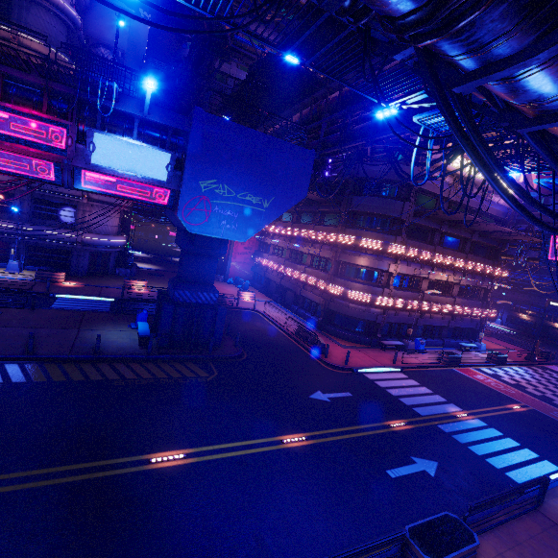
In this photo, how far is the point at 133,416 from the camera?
12549 mm

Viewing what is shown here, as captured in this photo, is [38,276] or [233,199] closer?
[233,199]

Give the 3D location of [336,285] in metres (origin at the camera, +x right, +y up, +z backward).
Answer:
(5.30, -0.57, -28.40)

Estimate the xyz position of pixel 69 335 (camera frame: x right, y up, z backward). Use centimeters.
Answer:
(-1232, -330, -1807)

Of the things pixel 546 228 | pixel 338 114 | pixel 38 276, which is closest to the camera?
pixel 546 228

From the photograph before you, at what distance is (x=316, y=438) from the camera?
44.5ft

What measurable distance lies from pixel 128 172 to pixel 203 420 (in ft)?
38.5

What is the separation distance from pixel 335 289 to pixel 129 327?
1716cm

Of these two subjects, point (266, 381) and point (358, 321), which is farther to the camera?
point (358, 321)

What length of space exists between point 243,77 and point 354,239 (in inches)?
1484

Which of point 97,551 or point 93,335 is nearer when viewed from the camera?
point 97,551

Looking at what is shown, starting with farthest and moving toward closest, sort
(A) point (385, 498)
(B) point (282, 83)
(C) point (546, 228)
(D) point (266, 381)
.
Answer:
(B) point (282, 83) → (D) point (266, 381) → (A) point (385, 498) → (C) point (546, 228)

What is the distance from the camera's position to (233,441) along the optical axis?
1230cm

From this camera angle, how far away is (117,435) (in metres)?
11.3

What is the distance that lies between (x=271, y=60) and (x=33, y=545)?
24.3 metres

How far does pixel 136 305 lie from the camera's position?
26793 millimetres

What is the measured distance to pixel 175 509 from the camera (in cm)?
897

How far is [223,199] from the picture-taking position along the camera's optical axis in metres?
16.5

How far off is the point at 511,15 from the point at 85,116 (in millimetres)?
15993

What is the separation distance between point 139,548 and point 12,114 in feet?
51.4

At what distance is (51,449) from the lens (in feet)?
33.2

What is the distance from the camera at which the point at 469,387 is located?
76.7 feet

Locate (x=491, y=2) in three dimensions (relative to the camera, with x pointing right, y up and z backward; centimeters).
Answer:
(183, 240, -261)
